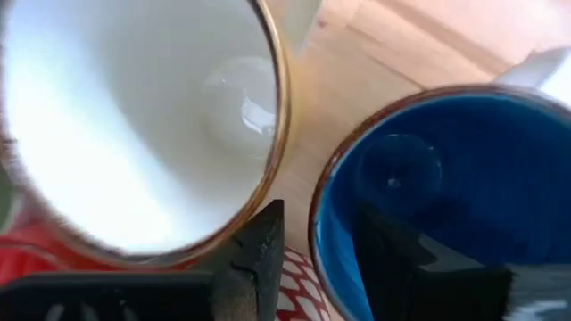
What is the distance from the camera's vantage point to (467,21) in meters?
0.203

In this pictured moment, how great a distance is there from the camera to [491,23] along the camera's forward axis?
7.90 inches

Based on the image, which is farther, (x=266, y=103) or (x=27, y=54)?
(x=266, y=103)

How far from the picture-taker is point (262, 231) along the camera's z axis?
0.076 meters

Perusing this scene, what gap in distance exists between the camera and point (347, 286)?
3.83 inches

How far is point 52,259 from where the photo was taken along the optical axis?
111 millimetres

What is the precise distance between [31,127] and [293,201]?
0.567 ft

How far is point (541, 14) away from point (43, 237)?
0.309 metres

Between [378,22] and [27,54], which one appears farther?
[378,22]

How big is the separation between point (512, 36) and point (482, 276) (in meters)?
0.226

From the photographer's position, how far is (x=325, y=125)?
23.0cm

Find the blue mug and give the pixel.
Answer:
[428,196]

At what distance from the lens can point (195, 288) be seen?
0.035 m

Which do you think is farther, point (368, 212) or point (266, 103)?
point (266, 103)

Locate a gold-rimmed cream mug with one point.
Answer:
(134, 116)

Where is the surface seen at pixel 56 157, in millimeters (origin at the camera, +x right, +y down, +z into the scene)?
(-77, -1, 94)

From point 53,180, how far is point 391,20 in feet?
0.724

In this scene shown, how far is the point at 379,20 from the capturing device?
0.697 ft

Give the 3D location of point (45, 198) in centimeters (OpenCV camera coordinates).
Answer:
(-7.7, 1.1, 9.0)
